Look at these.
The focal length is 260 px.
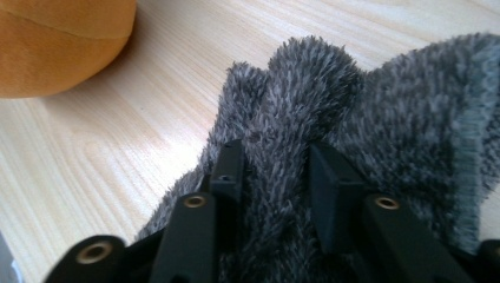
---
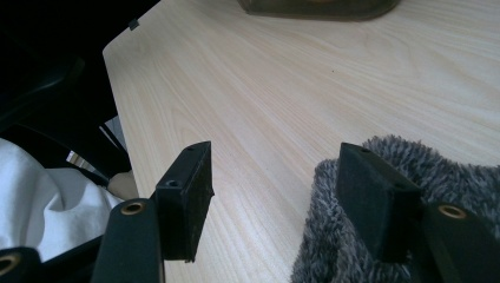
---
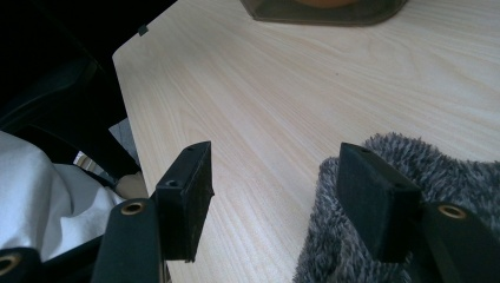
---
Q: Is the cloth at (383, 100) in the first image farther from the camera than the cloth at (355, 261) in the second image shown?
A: No.
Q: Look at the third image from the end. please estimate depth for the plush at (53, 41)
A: Around 0.122 meters.
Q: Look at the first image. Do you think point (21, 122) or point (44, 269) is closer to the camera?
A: Point (44, 269).
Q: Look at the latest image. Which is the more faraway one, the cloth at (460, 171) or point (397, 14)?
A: Point (397, 14).
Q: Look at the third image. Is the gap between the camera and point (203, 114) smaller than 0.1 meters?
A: No.
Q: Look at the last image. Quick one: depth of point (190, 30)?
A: Around 0.433 meters.
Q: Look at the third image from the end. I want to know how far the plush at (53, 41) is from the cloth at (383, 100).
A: Around 0.146 meters.
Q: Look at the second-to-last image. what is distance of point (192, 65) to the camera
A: Around 0.329 meters.
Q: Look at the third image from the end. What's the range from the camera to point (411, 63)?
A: Around 0.073 meters.
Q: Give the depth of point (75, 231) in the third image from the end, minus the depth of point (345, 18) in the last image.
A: -0.116 meters.
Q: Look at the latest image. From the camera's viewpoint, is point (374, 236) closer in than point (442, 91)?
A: Yes.
